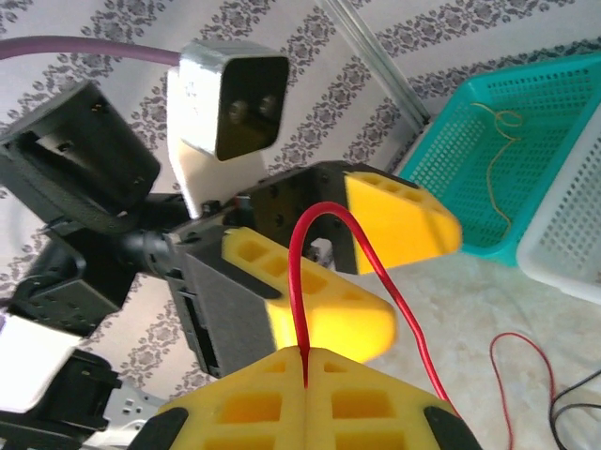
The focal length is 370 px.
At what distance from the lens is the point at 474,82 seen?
27.16 inches

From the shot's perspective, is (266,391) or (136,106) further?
(136,106)

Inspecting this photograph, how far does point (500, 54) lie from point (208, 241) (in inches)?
29.05

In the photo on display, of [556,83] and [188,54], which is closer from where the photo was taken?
[188,54]

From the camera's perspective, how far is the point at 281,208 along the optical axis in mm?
185

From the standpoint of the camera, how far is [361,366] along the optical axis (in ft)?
0.260

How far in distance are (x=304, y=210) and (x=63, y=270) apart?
15.7cm

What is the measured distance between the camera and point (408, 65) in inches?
32.85

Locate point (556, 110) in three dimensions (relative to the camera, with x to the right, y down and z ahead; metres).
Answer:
(0.427, -0.199, 0.611)

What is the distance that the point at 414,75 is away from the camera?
0.854 metres

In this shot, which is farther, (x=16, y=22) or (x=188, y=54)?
(x=16, y=22)

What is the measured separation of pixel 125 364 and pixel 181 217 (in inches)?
26.80

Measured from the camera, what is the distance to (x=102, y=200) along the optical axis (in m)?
0.192

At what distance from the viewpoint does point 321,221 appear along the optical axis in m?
0.212

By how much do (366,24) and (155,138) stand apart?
0.514 meters

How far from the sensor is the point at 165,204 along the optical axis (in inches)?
8.52

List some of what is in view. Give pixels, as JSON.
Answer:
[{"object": "red cable", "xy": [296, 272]}]

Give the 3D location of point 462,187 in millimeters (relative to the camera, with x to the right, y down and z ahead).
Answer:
(305, -77, 693)
